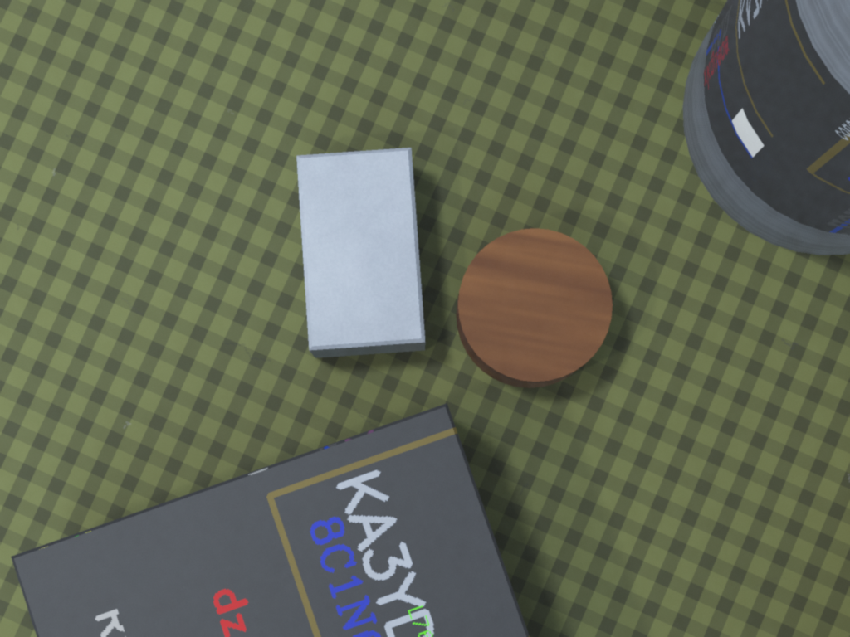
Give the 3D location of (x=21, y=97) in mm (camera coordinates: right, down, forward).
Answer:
(-125, -68, 530)

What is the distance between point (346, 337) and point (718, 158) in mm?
119

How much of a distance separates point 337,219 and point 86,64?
10.0cm

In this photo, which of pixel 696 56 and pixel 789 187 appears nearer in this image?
pixel 789 187

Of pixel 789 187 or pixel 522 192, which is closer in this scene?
pixel 789 187

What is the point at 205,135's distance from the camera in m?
0.529

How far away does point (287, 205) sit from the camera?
0.527m

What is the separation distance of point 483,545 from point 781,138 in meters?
0.131

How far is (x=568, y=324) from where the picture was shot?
49.4cm

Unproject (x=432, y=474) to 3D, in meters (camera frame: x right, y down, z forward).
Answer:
(0.002, 0.041, 0.456)

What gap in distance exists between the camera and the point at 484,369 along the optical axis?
51.3cm

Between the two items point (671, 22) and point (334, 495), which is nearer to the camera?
point (334, 495)

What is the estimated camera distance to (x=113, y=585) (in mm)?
453

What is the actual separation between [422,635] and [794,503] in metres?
0.133

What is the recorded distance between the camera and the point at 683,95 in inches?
20.89

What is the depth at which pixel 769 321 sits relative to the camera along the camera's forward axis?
1.717 feet

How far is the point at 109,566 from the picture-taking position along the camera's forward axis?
0.454 m
